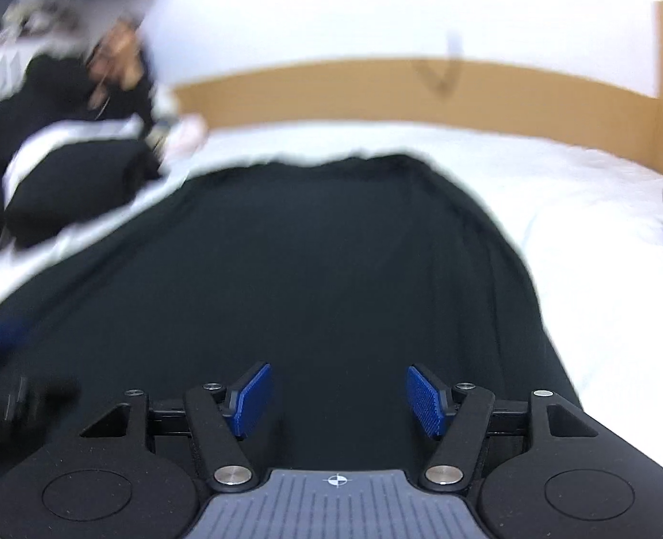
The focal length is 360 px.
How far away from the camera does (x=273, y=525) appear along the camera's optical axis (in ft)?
0.149

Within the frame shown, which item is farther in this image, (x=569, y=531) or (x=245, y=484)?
(x=245, y=484)

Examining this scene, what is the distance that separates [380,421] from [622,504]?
0.364 feet

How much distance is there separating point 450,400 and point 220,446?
6.7 cm

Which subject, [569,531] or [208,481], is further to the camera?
[208,481]

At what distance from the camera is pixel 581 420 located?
0.226ft

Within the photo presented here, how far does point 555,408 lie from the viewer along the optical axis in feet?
0.257

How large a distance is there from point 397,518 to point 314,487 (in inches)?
0.64

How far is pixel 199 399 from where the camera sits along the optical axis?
0.298 feet

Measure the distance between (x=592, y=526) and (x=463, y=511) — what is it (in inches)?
0.92

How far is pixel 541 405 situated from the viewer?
0.259 ft

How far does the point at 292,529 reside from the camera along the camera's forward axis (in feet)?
0.147

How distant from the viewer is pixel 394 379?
15.6cm

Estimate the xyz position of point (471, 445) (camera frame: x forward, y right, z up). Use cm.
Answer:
(6.6, 3.0, -3.8)

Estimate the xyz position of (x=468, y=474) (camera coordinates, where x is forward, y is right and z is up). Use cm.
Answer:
(5.7, 2.6, -3.9)

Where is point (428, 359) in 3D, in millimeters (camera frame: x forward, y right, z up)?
(161, 45, -42)

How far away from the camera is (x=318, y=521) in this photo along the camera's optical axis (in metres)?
0.047

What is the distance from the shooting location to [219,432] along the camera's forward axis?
0.243 feet

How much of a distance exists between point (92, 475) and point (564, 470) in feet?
0.303
